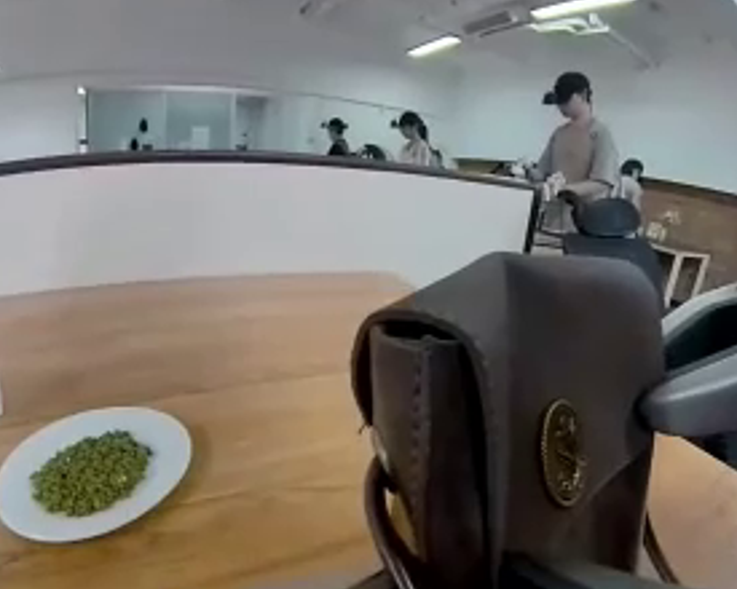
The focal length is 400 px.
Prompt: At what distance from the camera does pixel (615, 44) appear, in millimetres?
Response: 3646 mm

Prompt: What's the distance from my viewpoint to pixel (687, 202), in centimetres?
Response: 320.1 cm

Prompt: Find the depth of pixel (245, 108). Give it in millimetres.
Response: 5268 mm

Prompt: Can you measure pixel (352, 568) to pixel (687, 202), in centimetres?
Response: 445.0 cm

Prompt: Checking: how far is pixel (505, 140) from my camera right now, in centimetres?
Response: 498.9 cm

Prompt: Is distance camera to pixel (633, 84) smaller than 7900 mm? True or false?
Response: true

